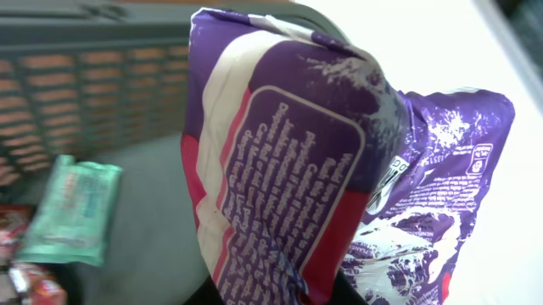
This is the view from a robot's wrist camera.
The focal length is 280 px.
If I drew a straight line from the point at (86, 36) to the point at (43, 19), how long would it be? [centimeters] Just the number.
2.4
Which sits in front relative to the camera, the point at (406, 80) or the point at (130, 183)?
point at (130, 183)
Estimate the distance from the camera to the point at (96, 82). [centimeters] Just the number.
23.7
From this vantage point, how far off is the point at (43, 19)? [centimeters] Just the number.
17.1
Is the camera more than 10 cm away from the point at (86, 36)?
yes
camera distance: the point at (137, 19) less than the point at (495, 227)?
yes
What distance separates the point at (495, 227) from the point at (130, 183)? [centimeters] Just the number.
61.0
